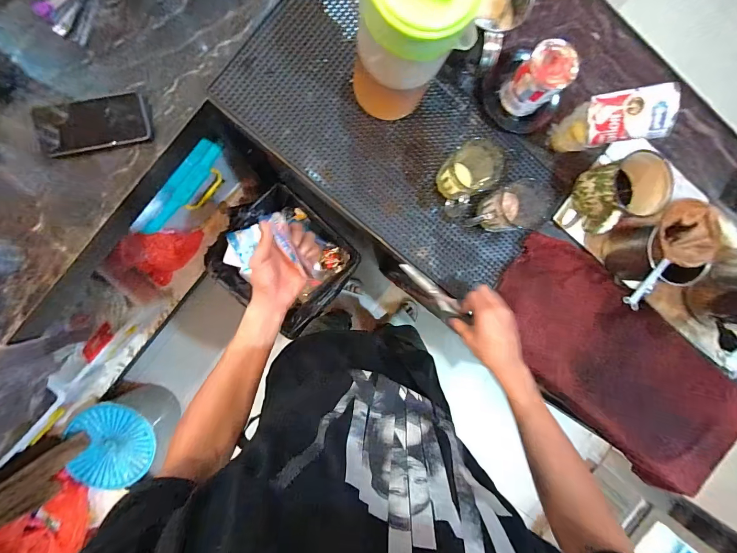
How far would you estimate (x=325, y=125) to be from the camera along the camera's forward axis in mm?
588

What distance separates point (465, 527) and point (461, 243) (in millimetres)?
456

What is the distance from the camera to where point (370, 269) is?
145.6cm

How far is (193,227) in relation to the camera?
45.94 inches

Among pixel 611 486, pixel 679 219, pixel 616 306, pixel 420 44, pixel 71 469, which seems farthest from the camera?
pixel 611 486

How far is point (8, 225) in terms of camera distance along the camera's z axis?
1.805 ft

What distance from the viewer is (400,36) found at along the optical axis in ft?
1.25

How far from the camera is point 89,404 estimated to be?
47.29 inches

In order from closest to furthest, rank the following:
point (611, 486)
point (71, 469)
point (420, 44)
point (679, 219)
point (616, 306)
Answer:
1. point (420, 44)
2. point (679, 219)
3. point (616, 306)
4. point (71, 469)
5. point (611, 486)

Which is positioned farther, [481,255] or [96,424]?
[96,424]

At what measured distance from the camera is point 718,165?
661 millimetres

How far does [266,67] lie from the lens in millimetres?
575

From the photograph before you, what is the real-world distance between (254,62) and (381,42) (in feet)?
0.93

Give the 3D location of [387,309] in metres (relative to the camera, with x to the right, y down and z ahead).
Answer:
(0.084, 0.143, 1.479)

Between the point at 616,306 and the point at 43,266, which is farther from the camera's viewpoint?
the point at 616,306

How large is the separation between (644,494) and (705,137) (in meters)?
1.61

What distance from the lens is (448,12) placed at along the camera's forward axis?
358 mm

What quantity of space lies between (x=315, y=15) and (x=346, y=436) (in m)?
0.65

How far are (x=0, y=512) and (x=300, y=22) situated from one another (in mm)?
1569

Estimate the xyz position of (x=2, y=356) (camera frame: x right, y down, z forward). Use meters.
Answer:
(-0.623, 0.137, 0.575)

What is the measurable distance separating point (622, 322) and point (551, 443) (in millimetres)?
353

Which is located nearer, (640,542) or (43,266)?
(43,266)

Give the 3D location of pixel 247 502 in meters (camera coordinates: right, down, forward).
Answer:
(-0.085, 0.159, 0.237)
